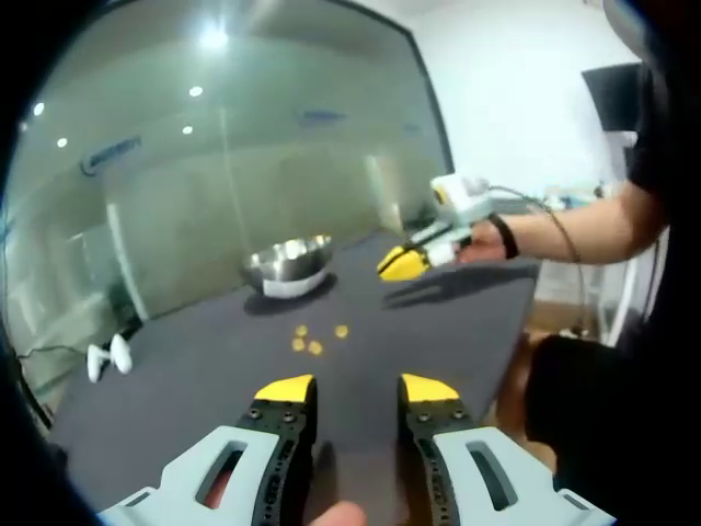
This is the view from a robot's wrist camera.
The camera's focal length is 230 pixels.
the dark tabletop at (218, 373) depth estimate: 237mm
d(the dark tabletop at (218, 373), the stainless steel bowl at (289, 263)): 205mm
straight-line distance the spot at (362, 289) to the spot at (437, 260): 164mm
